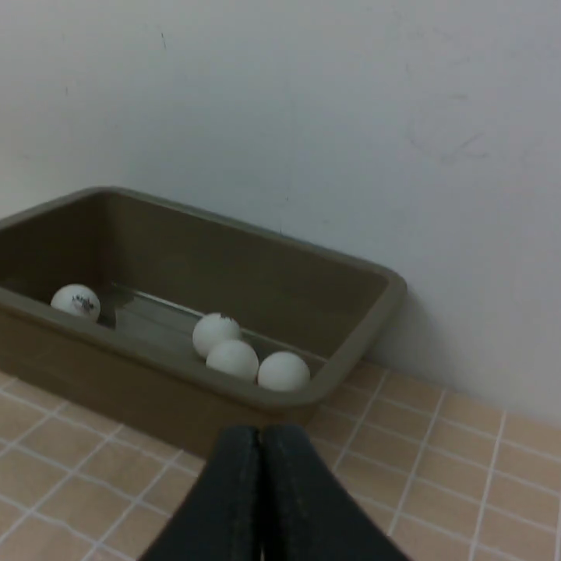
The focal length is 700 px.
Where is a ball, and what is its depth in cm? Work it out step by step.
Position in the image: (231, 359)
Endpoints: (212, 349), (257, 366)
Size in the image = √((257 - 212)² + (366 - 349)²) = 48 px
Real size ≈ 3.7 cm
Depth = focal length · real size / size in the image = 700 · 3.7 / 48 = 54.0 cm
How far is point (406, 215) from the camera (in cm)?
55.7
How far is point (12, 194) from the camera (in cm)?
75.4
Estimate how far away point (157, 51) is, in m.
0.610
